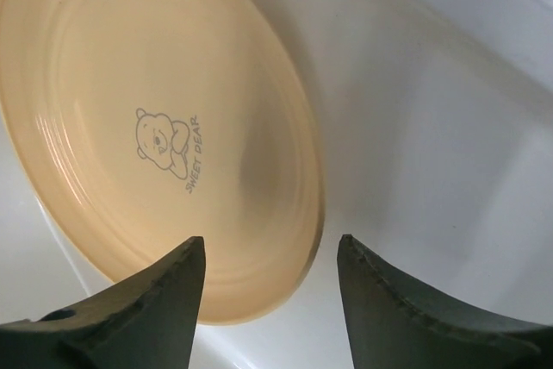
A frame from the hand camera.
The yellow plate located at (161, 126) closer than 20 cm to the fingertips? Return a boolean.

True

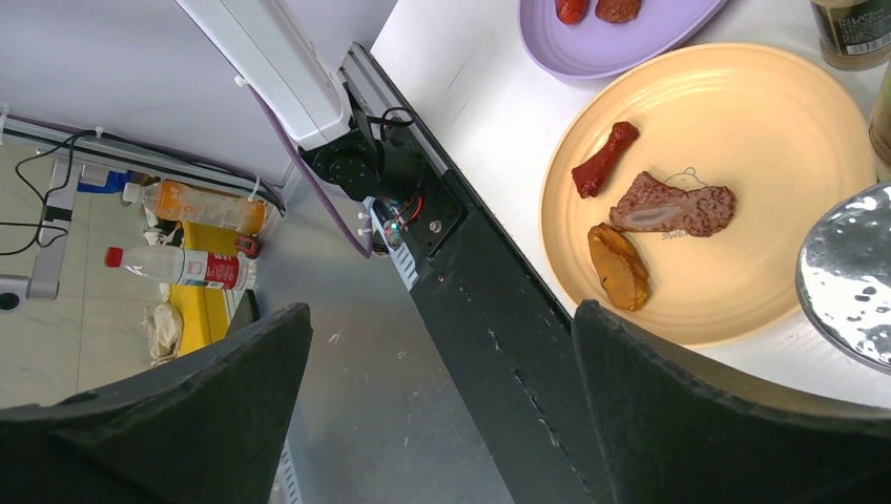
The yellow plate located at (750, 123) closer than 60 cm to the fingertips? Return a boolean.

True

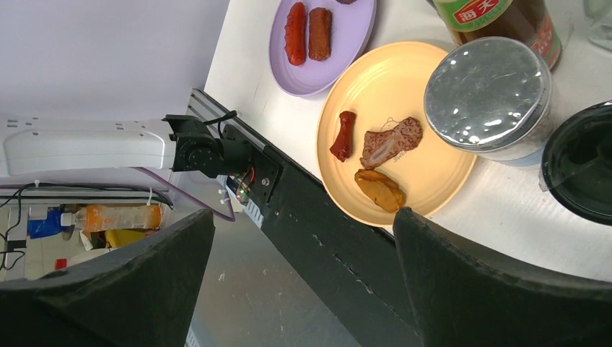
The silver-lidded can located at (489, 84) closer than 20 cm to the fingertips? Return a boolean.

True

